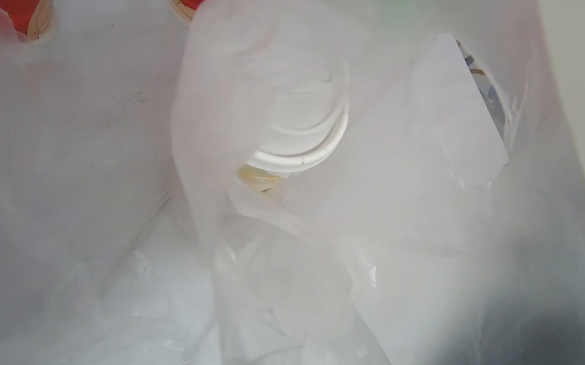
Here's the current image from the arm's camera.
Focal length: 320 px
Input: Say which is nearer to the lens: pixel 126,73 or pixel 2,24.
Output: Pixel 2,24.
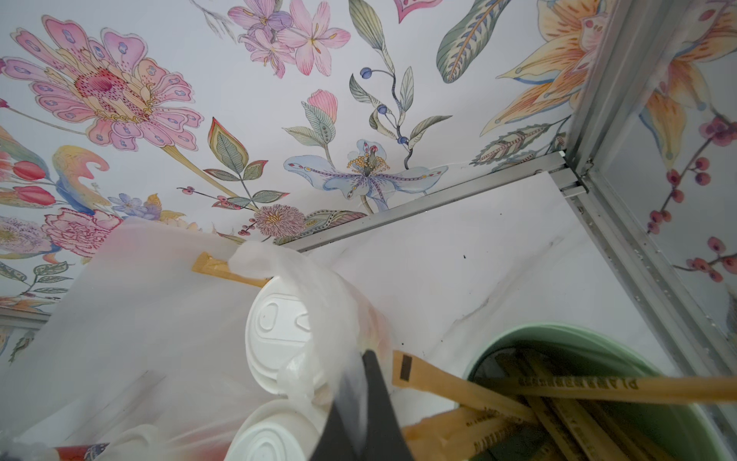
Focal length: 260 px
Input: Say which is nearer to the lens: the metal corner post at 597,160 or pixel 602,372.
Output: Pixel 602,372.
